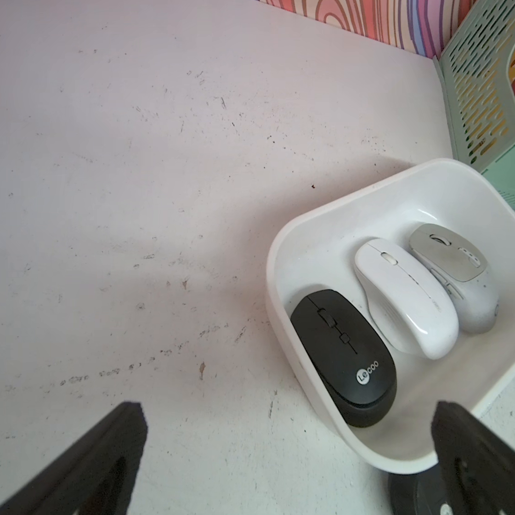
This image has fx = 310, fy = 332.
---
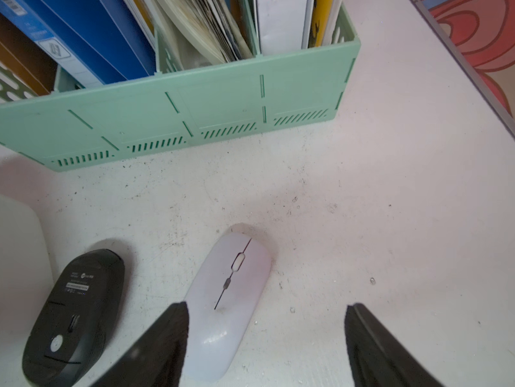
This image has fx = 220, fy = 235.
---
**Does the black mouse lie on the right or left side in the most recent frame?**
left

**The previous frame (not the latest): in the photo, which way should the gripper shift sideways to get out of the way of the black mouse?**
left

